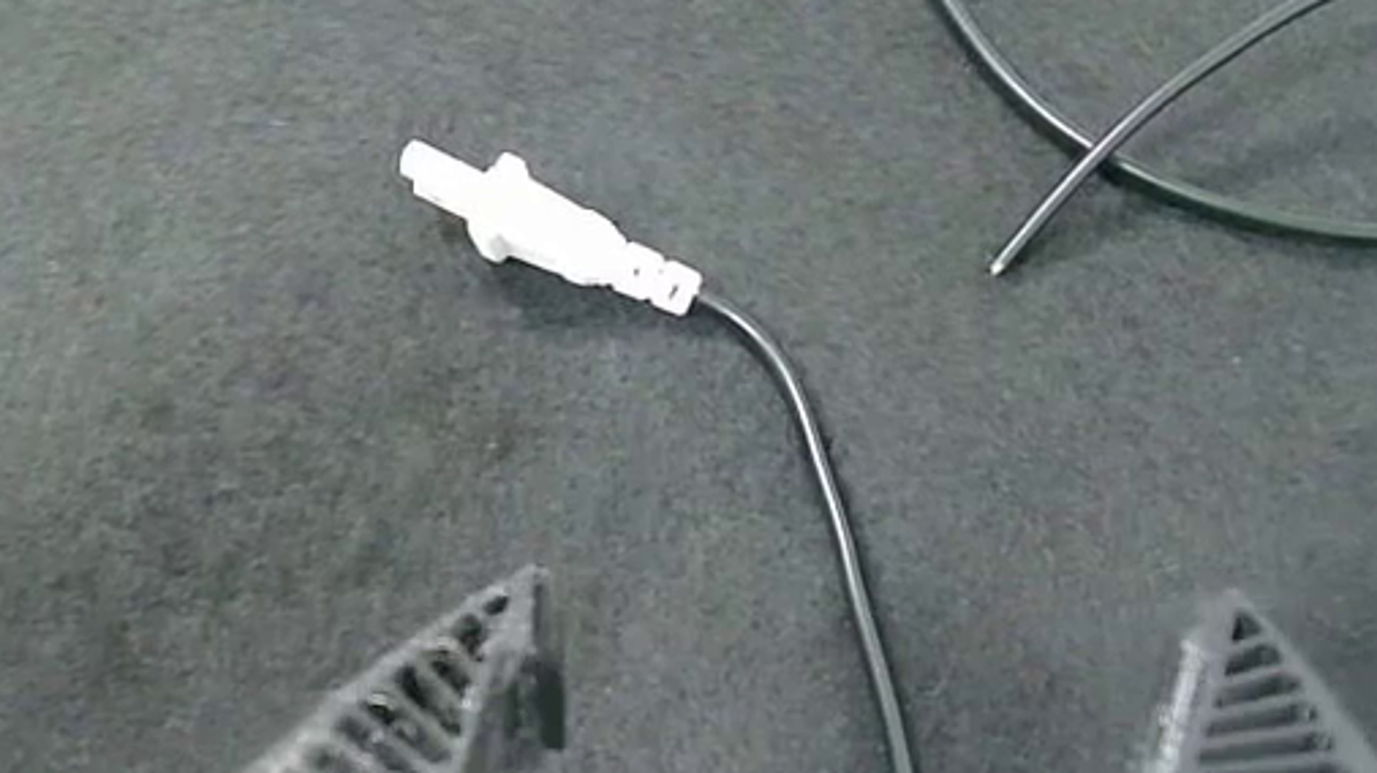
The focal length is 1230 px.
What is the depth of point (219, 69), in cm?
24.4
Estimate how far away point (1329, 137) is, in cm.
22.5
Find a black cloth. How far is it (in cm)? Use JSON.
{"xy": [178, 417], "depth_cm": 21.3}
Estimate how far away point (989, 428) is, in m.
0.205
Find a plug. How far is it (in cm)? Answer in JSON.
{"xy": [518, 219], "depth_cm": 20.4}
